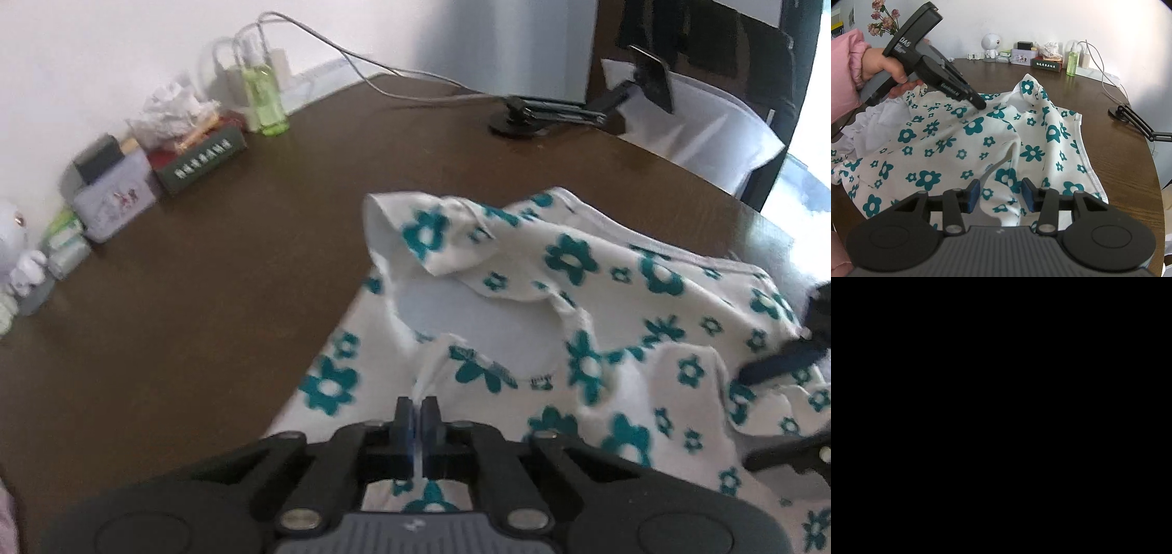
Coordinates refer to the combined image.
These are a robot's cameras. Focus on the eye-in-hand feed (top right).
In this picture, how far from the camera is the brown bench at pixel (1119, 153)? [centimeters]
The camera is 20.8 cm from the brown bench at pixel (1119, 153).

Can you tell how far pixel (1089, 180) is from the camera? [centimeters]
16.8 cm.

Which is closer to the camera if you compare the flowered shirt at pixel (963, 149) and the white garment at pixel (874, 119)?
Closer: the flowered shirt

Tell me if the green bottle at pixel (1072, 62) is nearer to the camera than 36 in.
yes

